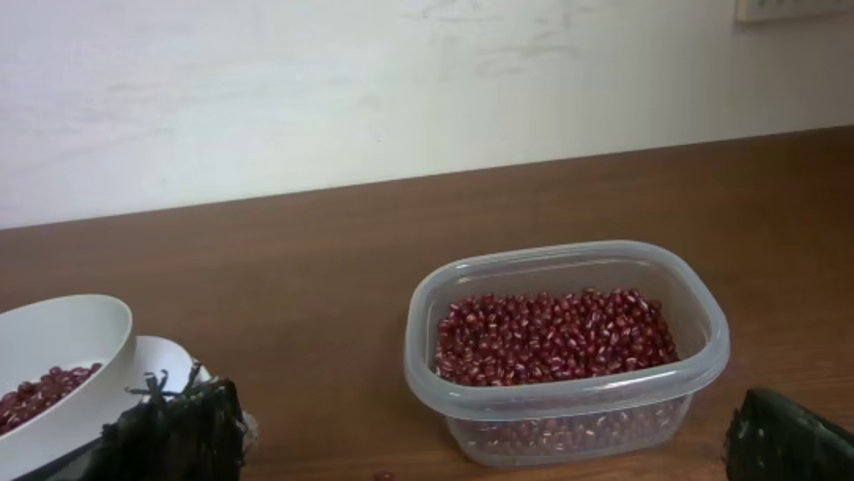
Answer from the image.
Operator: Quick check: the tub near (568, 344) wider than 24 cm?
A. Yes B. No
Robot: B. No
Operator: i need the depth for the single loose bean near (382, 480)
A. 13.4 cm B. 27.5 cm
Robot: B. 27.5 cm
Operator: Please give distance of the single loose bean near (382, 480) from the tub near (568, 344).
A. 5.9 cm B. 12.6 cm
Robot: B. 12.6 cm
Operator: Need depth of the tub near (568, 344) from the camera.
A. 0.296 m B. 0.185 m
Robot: A. 0.296 m
